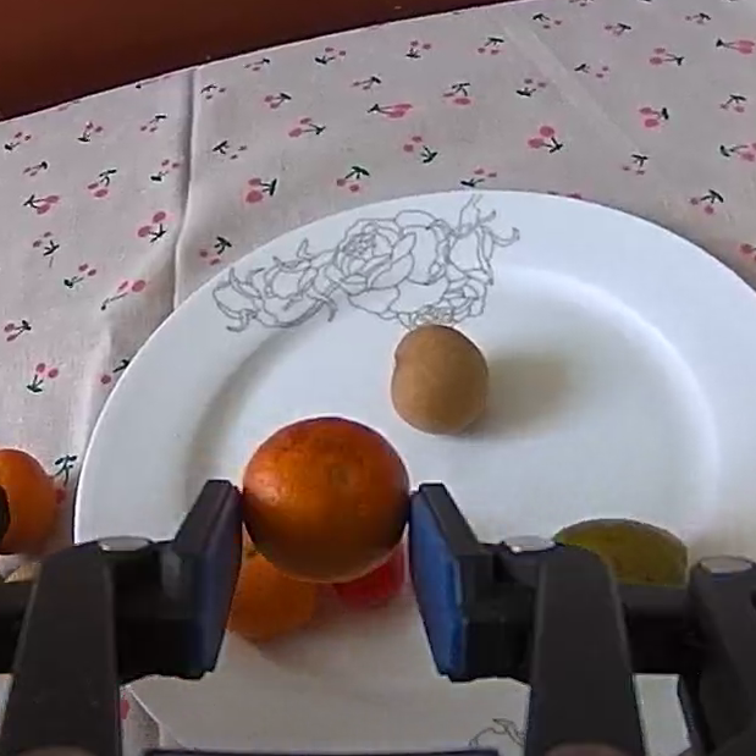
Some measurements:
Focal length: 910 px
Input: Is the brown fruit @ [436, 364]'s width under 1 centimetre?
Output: no
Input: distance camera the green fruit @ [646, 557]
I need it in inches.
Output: 7.2 inches, roughly.
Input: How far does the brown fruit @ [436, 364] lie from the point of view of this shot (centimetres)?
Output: It's roughly 23.8 centimetres from the lens.
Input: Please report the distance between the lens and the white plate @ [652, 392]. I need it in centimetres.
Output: 24.2 centimetres, roughly.
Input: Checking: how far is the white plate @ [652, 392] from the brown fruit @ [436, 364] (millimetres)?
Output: It's about 63 millimetres.
